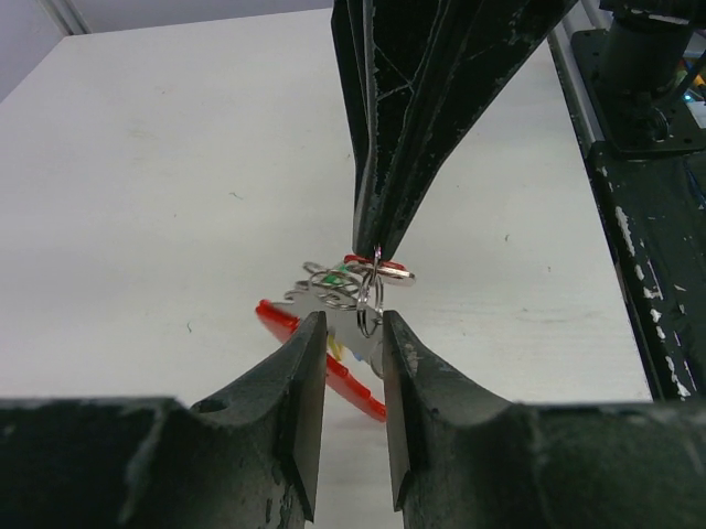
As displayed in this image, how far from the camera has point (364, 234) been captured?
12.3 centimetres

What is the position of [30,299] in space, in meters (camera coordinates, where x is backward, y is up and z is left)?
(-0.358, -0.030, 0.277)

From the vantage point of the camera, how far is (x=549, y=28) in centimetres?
8.0

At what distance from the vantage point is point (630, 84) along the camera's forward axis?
377mm

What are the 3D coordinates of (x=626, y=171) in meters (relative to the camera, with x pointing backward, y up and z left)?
(-0.347, 0.075, -0.217)

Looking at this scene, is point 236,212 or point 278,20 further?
point 278,20

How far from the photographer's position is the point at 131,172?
0.441m

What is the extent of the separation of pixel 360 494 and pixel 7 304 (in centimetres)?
33.3

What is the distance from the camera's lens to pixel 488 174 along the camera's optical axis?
1.218 feet

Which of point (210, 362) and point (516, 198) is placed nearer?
point (210, 362)

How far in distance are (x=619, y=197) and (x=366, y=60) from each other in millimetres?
318

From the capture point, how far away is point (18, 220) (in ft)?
1.381

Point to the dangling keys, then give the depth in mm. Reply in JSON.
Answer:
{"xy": [311, 289], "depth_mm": 169}

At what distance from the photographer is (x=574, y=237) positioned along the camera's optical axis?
322mm

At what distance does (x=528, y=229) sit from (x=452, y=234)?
5.8cm

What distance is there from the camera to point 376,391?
10.57 inches

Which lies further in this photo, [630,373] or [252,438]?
[630,373]

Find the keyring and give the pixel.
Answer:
(372, 289)

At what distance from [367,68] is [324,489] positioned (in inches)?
8.99
